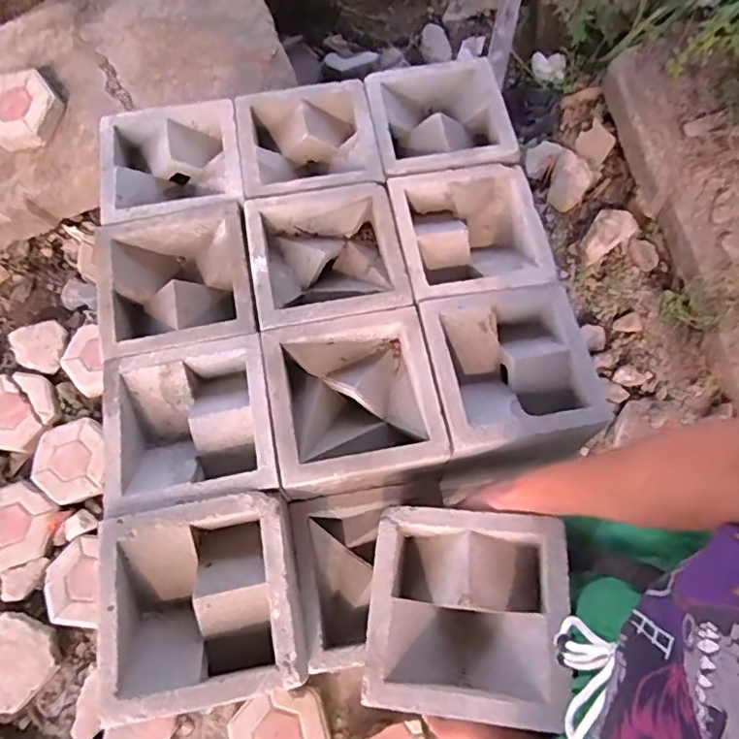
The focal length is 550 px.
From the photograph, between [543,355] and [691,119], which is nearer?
[543,355]

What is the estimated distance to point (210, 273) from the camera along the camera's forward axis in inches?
29.40

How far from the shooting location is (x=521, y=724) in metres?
0.506

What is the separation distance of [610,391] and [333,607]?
1057 millimetres

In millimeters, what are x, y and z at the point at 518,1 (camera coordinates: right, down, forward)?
(430, -1062, 1596)

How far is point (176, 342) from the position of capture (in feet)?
2.268

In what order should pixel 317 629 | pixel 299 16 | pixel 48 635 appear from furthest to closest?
pixel 299 16, pixel 48 635, pixel 317 629

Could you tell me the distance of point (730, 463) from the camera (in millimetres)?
387

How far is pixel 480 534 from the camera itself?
1.962 feet

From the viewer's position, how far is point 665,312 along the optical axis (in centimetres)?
147.0

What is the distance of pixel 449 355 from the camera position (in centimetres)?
69.5

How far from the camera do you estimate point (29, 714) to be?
3.950 feet

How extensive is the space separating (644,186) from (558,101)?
0.412 m

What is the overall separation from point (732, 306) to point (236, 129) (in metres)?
1.154

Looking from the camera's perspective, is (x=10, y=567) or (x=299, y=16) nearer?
(x=10, y=567)

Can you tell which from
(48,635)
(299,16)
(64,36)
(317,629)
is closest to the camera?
(317,629)

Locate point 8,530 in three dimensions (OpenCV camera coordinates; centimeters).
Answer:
(-85.3, 38.1, 130.5)

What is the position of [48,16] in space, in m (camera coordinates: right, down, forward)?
(-0.846, -0.931, 1.461)

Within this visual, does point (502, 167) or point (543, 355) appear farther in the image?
point (502, 167)

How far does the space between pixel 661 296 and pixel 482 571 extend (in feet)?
3.932

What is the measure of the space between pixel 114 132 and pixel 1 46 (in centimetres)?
102.6

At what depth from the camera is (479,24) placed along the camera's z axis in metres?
1.811

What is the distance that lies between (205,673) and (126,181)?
0.641 m
